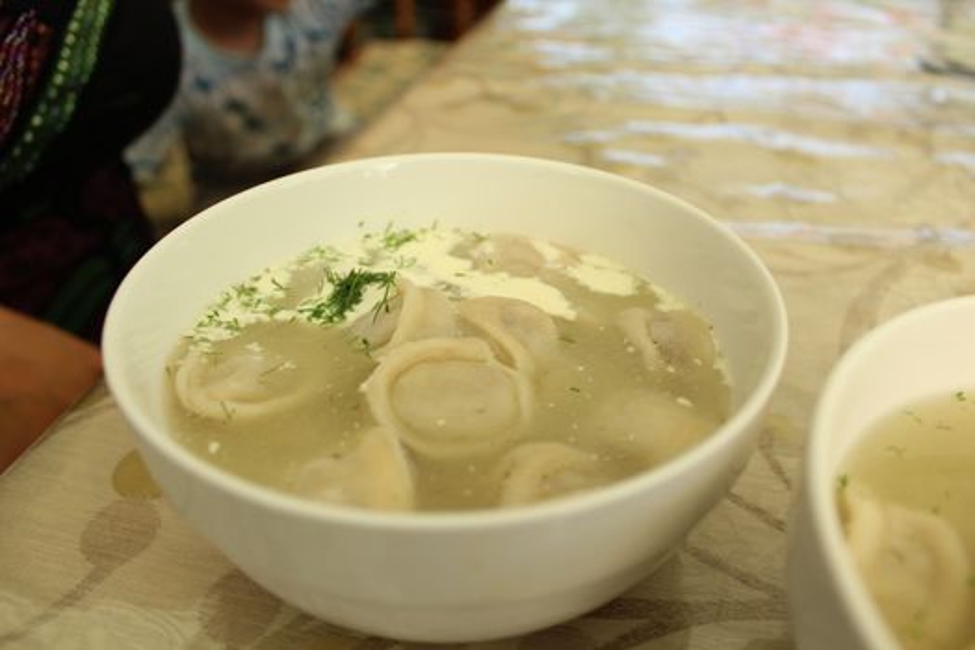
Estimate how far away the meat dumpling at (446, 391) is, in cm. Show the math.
Opposite edges: (360, 389), (532, 389)
Real size ~ 4.5 cm
Size in the image = 532 - 360 = 172 px
Focal length ~ 830 px
Depth = focal length * real size / size in the image = 830 * 4.5 / 172 = 21.7 cm
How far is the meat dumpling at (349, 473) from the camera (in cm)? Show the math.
Opposite edges: (291, 483), (415, 483)
Real size ~ 2.8 cm
Size in the image = 415 - 291 = 124 px
Depth = focal length * real size / size in the image = 830 * 2.8 / 124 = 18.7 cm
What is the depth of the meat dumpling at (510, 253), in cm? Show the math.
Opposite edges: (475, 249), (545, 263)
Real size ~ 2.5 cm
Size in the image = sqrt((545 - 475)**2 + (263 - 249)**2) = 71 px
Depth = focal length * real size / size in the image = 830 * 2.5 / 71 = 29.2 cm
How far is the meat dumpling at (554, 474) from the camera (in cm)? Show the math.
Opposite edges: (500, 479), (598, 460)
Real size ~ 2.3 cm
Size in the image = sqrt((598 - 500)**2 + (479 - 460)**2) = 100 px
Depth = focal length * real size / size in the image = 830 * 2.3 / 100 = 19.1 cm
